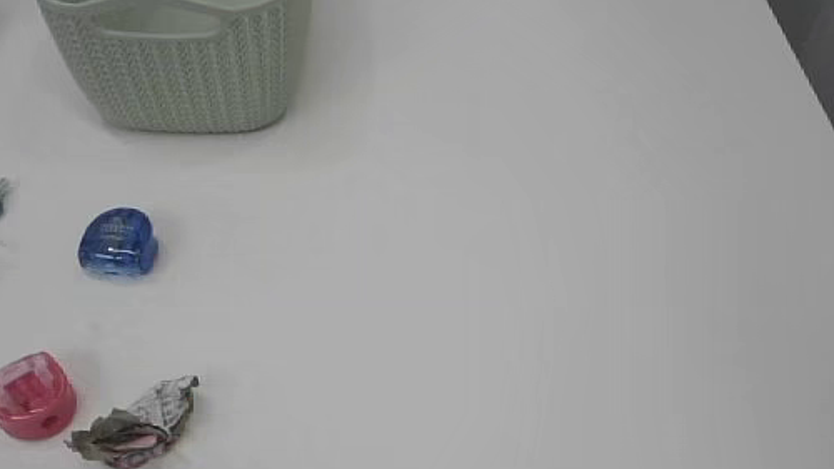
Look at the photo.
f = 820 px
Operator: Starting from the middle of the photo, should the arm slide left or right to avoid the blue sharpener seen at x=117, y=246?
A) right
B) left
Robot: A)
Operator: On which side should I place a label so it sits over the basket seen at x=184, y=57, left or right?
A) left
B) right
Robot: A)
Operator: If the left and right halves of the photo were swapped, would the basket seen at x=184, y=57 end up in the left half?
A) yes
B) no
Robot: B)
